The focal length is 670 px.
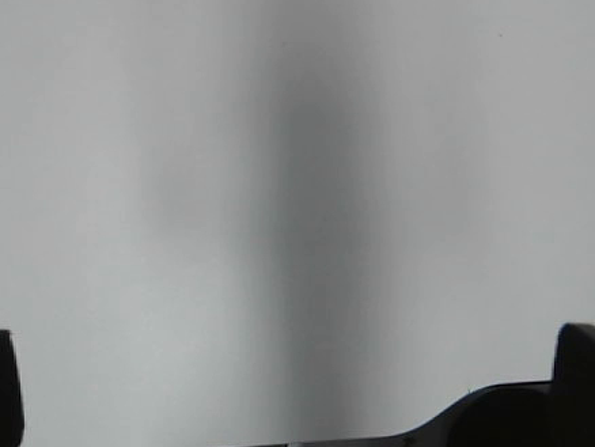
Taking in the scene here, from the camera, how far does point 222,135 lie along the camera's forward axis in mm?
323

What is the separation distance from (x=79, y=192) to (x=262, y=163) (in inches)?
3.50

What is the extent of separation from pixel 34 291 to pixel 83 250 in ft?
0.100

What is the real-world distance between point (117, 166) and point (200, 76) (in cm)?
5.9

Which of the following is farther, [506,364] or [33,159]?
[506,364]

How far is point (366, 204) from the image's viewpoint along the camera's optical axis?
33.3 cm

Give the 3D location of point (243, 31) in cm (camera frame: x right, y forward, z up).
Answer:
(-2.6, 31.7, 9.1)

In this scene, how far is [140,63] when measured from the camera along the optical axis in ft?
1.034

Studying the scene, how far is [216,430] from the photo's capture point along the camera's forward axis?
341 mm

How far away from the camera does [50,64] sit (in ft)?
1.024

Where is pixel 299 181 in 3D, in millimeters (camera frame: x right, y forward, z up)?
(1, 329, 21)

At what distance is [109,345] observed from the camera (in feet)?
1.088

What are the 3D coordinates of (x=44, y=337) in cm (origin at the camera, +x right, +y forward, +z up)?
(-12.3, 32.9, -5.5)

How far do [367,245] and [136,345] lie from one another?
0.125 meters

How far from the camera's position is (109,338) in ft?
1.086

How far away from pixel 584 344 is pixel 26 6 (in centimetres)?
28.7

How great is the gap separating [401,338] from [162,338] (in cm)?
12.0

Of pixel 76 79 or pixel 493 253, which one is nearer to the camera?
pixel 76 79

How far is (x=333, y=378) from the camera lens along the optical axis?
34.3 centimetres

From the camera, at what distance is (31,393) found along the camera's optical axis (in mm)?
331
